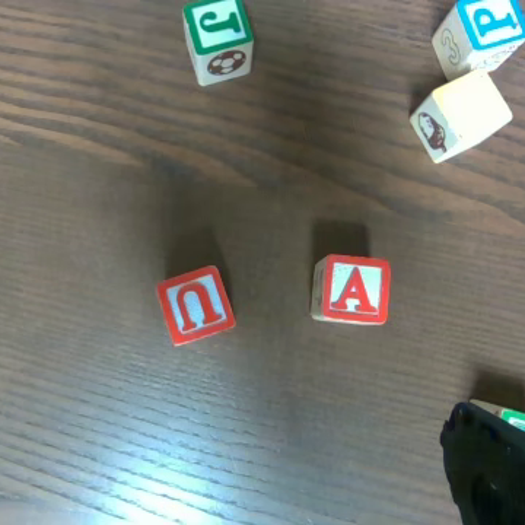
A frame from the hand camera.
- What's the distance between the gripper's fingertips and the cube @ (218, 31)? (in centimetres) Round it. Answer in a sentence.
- The distance separating the cube @ (218, 31) from the fingertips is 21 centimeters.
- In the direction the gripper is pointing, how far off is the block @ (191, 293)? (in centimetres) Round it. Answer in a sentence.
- To be level with the block @ (191, 293), the gripper must still advance 12 centimeters.
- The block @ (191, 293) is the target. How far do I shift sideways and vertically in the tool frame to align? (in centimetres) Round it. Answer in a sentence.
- Aligning the claw with the block @ (191, 293) in the gripper's own frame takes 1 centimeter to the left and 4 centimeters down.
